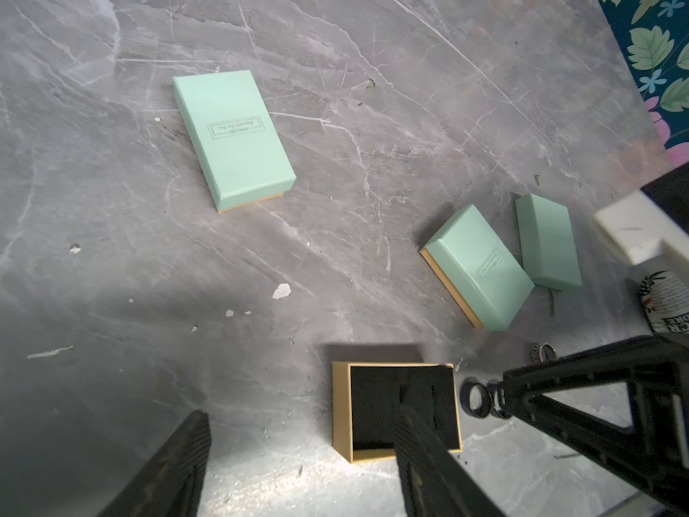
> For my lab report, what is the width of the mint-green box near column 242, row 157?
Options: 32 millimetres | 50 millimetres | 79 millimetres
50 millimetres
